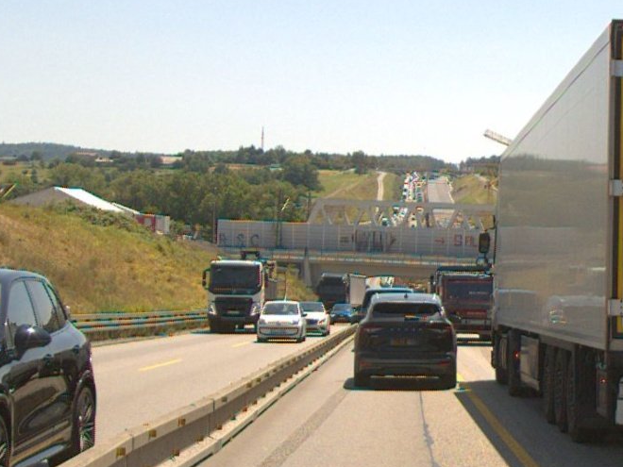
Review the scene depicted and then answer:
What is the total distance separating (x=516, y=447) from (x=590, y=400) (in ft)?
3.07

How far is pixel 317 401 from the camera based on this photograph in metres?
22.5

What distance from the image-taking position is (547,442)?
16.2m

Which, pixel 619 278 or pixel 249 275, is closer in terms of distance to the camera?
pixel 619 278

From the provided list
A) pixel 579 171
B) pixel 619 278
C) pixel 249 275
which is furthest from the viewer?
pixel 249 275

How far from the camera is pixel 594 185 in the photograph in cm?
1512

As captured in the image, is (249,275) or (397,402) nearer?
(397,402)

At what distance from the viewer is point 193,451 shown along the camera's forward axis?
45.0 ft

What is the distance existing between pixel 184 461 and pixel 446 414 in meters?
7.67

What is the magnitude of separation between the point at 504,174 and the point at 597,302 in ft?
40.5

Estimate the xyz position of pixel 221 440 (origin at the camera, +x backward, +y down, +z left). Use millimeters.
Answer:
(-15035, 1939, 876)

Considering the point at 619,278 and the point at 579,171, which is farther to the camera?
the point at 579,171

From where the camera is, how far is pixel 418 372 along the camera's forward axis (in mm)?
25786

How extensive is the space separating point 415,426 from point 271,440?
8.19 feet

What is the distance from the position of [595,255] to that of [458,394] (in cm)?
947

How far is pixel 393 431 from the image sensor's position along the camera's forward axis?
17.6 metres

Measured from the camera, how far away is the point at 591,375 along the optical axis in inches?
624

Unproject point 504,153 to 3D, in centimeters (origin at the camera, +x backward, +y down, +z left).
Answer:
(-2666, -135, -340)

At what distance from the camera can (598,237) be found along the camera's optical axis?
47.7 feet

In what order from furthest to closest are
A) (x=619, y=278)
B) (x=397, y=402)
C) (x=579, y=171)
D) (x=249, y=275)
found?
1. (x=249, y=275)
2. (x=397, y=402)
3. (x=579, y=171)
4. (x=619, y=278)

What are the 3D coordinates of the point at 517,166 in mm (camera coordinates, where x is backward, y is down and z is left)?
(-24319, -1028, -3310)

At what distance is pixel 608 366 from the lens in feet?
45.1

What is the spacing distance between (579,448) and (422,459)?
204 centimetres
